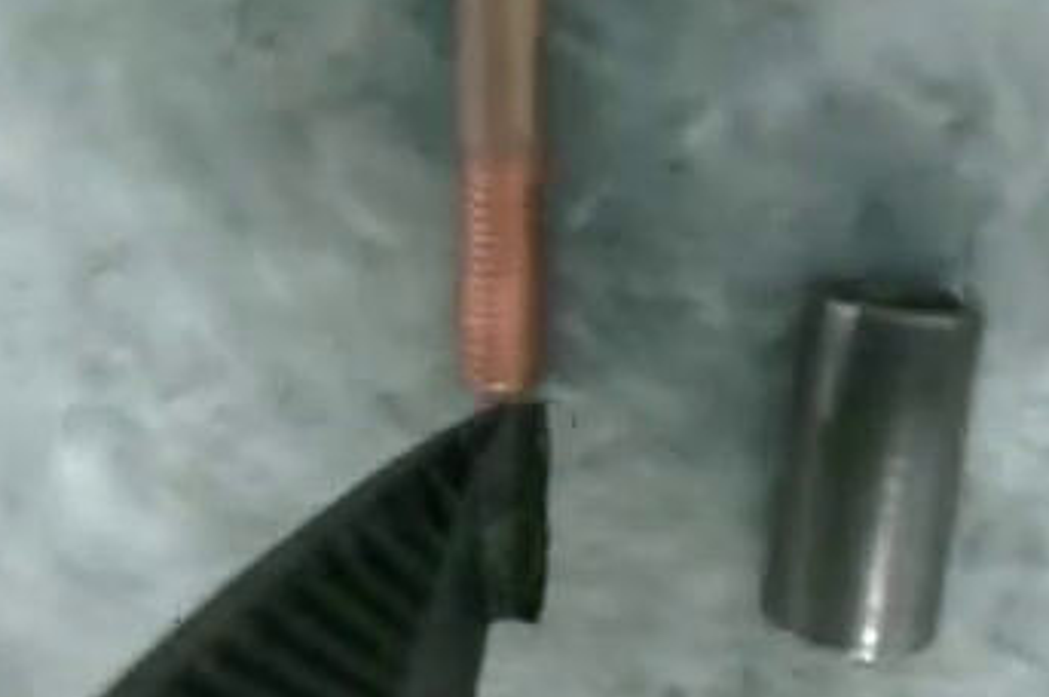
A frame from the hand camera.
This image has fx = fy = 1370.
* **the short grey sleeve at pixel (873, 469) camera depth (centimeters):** 12.7
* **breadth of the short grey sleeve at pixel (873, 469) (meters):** 0.017
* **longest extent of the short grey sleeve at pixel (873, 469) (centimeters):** 3.4
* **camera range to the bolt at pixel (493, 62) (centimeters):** 13.7
